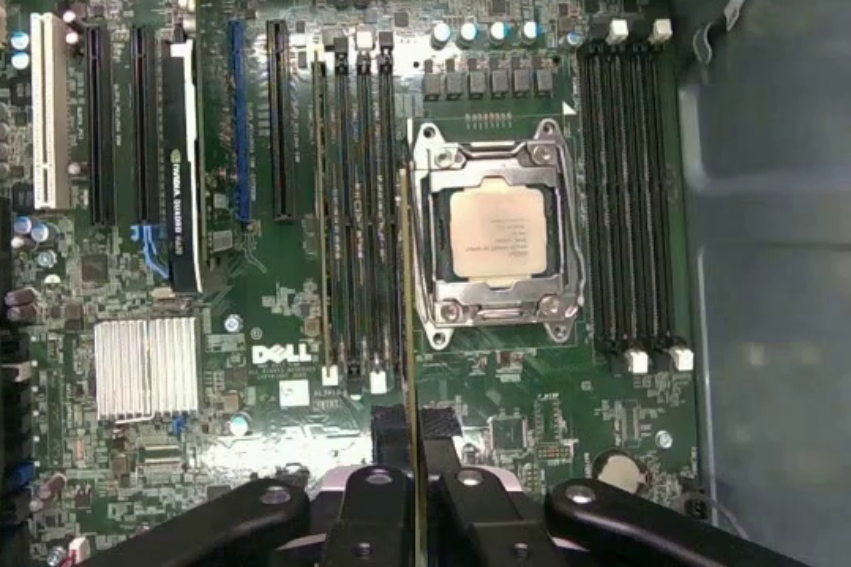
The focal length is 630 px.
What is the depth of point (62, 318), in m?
0.280
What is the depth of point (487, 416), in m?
0.285
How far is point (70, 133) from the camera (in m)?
0.281
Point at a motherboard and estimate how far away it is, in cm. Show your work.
Location: (341, 171)
Edge pixels: (15, 236), (679, 181)
Span in pixels = √((679 − 15)² + (236 − 181)²) = 666 px
True span ≈ 30.3 cm
Depth = focal length × true span / span in pixels = 630 × 30.3 / 666 = 28.7 cm
